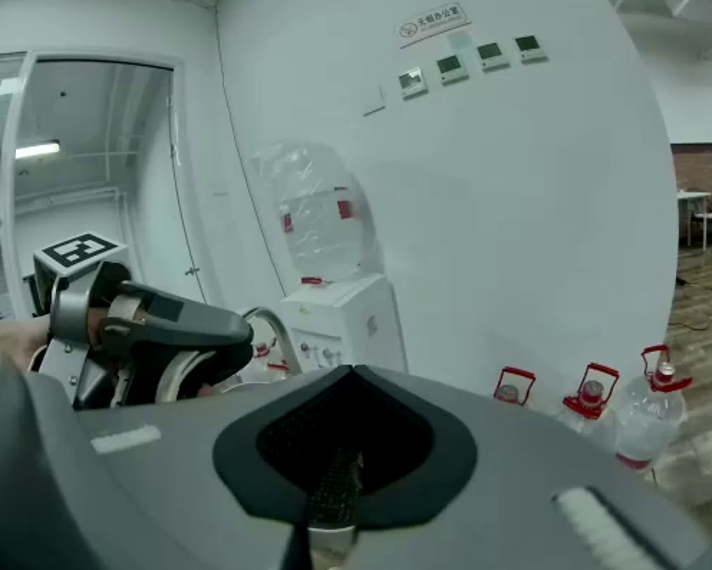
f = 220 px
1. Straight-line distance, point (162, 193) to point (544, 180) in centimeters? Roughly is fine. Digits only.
193
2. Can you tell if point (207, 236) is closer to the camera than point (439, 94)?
no
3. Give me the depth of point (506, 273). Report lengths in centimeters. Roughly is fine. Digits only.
59
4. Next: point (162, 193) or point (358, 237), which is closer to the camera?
point (358, 237)
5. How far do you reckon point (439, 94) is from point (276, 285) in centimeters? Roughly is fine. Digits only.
111
